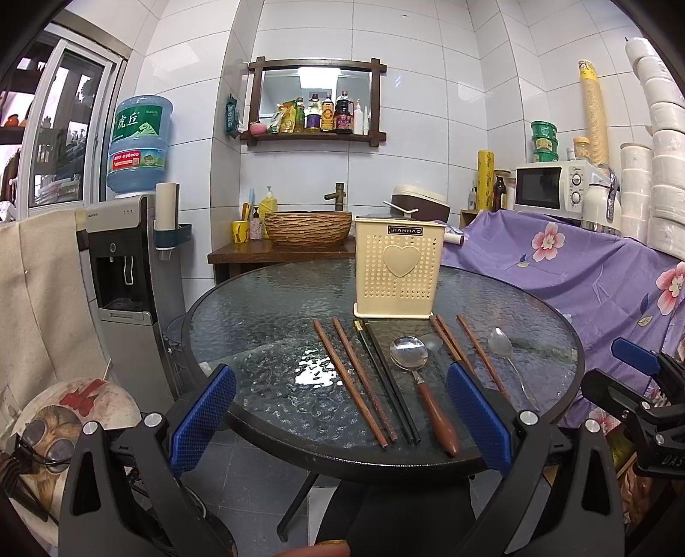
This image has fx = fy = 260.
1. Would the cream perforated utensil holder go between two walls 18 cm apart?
Yep.
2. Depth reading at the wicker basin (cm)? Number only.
99.7
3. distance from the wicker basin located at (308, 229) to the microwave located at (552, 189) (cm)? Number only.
106.4
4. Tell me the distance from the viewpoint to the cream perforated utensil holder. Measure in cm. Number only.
40.5
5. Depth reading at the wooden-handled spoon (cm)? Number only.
28.6
